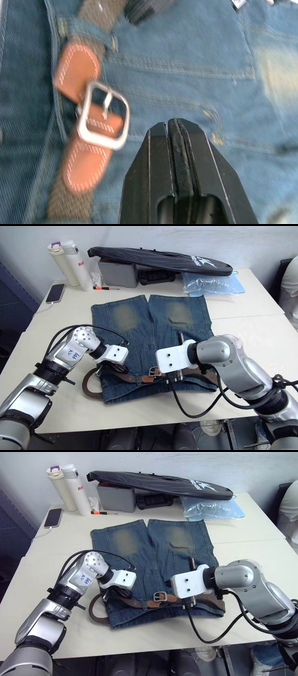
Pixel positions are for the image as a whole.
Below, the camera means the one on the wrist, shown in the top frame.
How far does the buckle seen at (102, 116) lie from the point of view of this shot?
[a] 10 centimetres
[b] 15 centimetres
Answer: b
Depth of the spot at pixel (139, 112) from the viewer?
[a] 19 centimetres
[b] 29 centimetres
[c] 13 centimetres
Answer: a
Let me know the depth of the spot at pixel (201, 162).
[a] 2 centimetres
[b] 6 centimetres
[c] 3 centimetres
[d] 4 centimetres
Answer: b
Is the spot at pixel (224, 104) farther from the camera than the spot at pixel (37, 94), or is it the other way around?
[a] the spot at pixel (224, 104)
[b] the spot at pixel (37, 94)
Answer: a
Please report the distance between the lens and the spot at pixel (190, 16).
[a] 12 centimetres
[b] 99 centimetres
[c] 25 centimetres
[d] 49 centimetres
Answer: c
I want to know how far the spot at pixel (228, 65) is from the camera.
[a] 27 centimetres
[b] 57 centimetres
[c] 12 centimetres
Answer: a
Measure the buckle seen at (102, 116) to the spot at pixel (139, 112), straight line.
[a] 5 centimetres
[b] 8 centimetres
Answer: a
